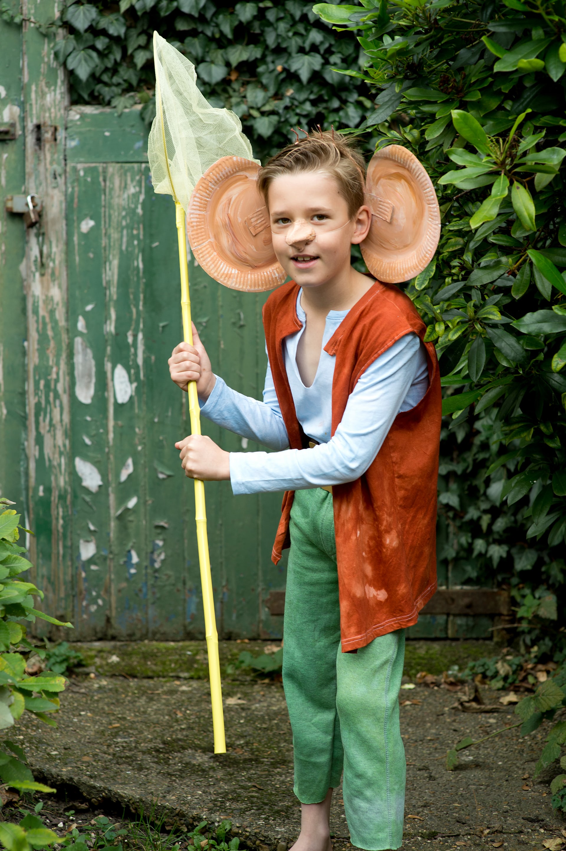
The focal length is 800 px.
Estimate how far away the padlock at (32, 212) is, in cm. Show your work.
Endpoints: (34, 193), (31, 226)
Real span ≈ 13.7 cm
Span in the image = √((34 - 31)² + (226 - 193)²) = 33 px
Distance from the camera = focal length × real span / span in the image = 800 × 13.7 / 33 = 332.1 cm
